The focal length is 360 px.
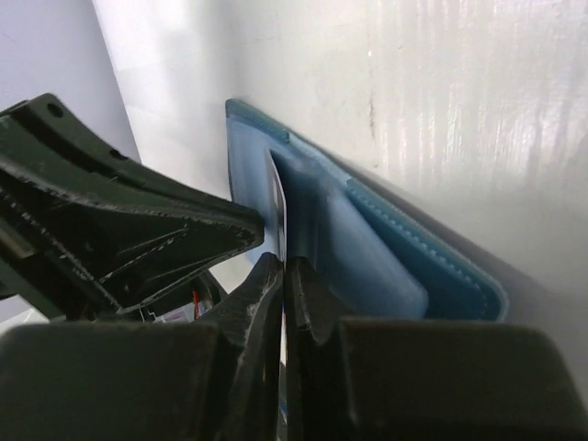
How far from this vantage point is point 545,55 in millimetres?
63

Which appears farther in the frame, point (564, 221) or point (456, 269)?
point (456, 269)

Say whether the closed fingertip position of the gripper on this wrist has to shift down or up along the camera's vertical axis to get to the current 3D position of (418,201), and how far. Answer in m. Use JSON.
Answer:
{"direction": "up", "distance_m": 0.023}

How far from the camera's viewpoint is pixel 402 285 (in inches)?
4.23

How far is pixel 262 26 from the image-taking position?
14.2cm

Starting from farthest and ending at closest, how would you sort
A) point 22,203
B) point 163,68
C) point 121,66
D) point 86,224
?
1. point 121,66
2. point 163,68
3. point 86,224
4. point 22,203

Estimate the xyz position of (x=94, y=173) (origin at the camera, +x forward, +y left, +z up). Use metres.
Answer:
(0.161, 0.089, 0.020)

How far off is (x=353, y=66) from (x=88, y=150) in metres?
0.131

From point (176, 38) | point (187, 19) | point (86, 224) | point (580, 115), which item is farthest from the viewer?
point (176, 38)

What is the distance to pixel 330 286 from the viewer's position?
0.484 feet

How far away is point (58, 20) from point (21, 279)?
0.578 meters

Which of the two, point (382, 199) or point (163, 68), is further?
point (163, 68)

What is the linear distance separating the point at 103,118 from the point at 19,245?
1.828ft

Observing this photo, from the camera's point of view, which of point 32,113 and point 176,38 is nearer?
point 32,113

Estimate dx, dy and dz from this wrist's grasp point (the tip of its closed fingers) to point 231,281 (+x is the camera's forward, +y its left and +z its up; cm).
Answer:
(17.7, 5.2, -3.9)

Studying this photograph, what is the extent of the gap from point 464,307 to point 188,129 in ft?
0.802

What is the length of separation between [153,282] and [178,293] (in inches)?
10.91

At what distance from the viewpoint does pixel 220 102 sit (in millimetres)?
206

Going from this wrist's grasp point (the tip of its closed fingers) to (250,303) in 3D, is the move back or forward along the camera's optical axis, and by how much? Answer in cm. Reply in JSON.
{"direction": "back", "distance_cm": 6.0}

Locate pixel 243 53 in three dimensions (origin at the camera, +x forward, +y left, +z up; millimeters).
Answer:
(164, 22, 75)

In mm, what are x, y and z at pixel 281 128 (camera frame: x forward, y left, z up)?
(151, 4, 37)

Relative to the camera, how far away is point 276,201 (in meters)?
0.161

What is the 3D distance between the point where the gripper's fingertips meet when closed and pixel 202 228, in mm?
52

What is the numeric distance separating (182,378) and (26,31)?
711mm

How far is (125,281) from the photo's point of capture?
0.183 metres

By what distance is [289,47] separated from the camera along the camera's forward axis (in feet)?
0.428

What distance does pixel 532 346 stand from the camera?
0.105 ft
